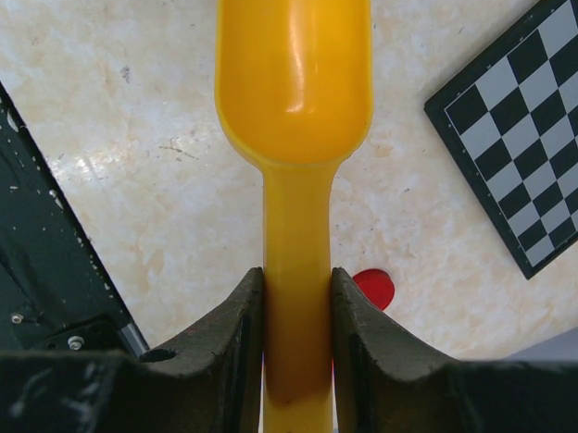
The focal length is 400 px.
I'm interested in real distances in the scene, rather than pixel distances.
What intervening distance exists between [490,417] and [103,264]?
0.382 metres

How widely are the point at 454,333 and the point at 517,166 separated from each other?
271mm

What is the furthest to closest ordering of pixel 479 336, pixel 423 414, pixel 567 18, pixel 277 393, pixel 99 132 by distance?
pixel 479 336 > pixel 567 18 > pixel 99 132 > pixel 277 393 > pixel 423 414

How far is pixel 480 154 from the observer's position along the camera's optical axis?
0.394 meters

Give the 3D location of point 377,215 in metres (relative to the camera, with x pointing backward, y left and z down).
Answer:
(-0.422, -0.094, -0.001)

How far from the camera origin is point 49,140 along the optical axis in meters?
0.306

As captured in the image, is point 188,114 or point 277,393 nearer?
point 277,393

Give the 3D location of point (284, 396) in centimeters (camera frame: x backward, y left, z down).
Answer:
(-12.3, 0.1, 5.6)

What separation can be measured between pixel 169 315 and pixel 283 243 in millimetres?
321

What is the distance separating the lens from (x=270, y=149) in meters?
0.132

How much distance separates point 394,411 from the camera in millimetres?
51

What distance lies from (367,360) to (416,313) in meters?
0.487

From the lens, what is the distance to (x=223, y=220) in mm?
377

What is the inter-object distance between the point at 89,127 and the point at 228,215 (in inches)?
5.24

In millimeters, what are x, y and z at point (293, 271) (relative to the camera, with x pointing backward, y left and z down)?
(-128, -1, 18)

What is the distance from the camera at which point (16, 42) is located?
27.2cm

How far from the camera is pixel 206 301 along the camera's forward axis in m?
0.417

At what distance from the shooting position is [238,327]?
3.52 inches

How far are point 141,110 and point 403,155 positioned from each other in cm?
24.2

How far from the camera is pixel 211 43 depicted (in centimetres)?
30.2

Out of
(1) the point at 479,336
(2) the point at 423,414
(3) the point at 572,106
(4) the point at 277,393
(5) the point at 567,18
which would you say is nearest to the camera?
(2) the point at 423,414

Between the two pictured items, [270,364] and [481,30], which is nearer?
[270,364]

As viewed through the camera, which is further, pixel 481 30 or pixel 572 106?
pixel 572 106
